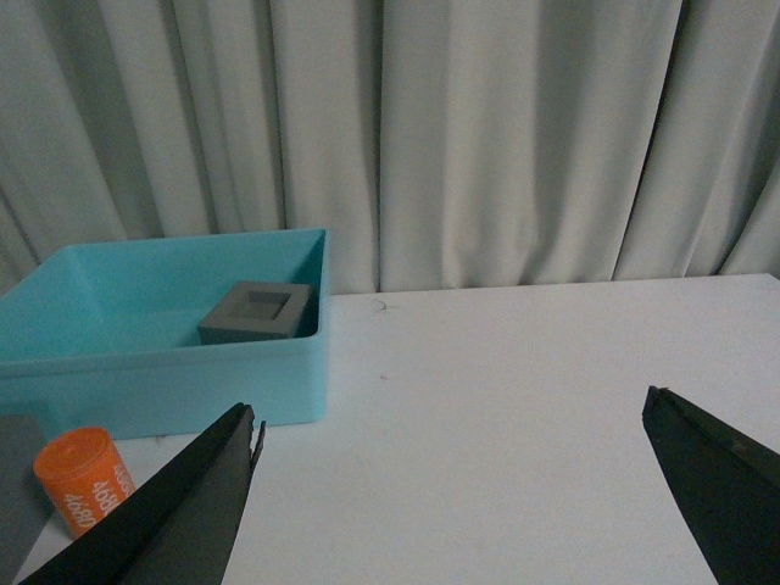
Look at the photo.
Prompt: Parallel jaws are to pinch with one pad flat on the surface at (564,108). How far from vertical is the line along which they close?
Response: 85°

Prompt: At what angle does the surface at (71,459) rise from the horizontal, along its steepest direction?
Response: 1°

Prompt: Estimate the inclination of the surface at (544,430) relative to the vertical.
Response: 90°

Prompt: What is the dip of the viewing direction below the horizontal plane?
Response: 31°

